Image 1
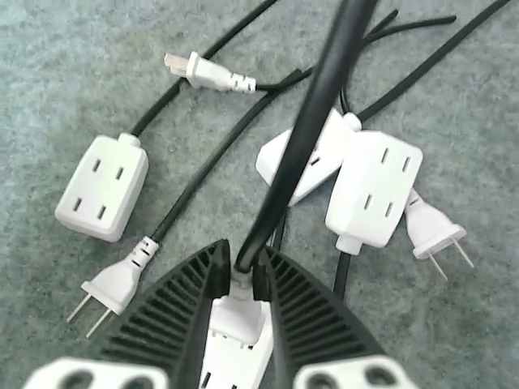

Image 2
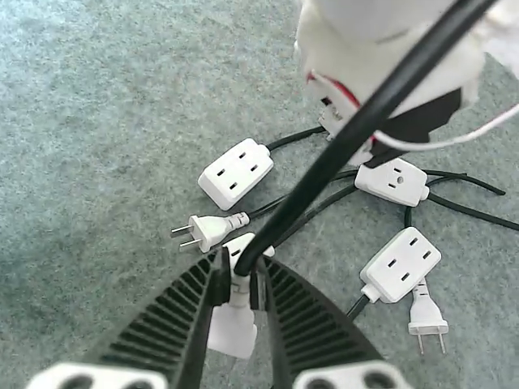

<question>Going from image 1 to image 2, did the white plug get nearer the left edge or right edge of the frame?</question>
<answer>Right edge</answer>
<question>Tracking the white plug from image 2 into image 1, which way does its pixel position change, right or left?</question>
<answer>Left</answer>
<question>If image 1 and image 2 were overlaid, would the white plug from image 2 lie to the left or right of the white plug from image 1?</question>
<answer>Right</answer>
